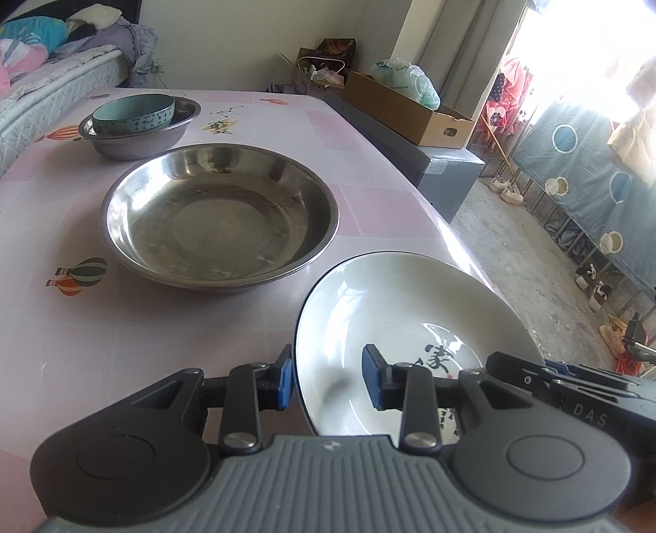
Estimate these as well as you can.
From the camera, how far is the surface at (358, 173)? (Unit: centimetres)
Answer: 39.5cm
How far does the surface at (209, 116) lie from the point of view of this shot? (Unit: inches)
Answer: 17.1in
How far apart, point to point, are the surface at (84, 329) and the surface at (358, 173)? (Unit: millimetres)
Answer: 361mm
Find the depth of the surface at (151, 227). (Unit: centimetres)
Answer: 22.5cm
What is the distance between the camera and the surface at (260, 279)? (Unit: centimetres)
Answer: 18.4cm
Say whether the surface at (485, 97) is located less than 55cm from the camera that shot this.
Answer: no
